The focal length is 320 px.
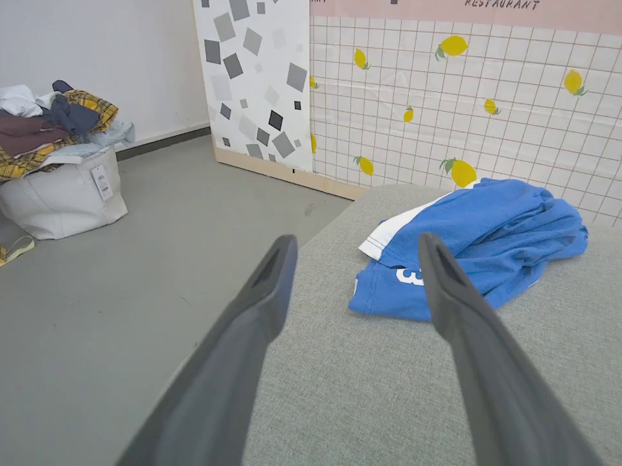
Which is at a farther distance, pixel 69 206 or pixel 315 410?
pixel 69 206

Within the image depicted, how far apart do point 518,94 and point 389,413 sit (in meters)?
0.89

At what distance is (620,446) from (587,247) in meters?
0.25

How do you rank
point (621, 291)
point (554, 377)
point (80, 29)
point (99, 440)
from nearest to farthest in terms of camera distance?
point (554, 377) < point (621, 291) < point (99, 440) < point (80, 29)

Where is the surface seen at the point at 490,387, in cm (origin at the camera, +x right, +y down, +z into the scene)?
(3.9, 3.4, 6.6)

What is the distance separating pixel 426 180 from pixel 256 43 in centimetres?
77.4

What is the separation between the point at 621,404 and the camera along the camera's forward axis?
0.665 ft

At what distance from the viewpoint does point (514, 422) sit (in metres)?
0.06

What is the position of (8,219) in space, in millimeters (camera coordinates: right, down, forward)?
(-1116, -49, 1241)

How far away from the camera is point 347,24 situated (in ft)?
3.05

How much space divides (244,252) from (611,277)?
0.88 m

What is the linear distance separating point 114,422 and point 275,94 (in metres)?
1.07

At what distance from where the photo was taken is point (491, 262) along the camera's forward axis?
28.9 centimetres

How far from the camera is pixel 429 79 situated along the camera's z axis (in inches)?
34.53

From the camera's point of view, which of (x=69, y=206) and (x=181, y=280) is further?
(x=69, y=206)

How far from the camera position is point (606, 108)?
2.223 ft

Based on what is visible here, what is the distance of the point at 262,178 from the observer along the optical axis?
1460 millimetres

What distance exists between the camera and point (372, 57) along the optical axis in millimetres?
933

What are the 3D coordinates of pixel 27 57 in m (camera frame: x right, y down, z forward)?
(-1.072, -0.665, 1.230)

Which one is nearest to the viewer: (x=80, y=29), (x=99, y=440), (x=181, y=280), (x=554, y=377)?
(x=554, y=377)

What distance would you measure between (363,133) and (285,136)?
0.34m

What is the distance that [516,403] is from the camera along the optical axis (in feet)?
0.20

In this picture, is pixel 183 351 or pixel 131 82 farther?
pixel 131 82
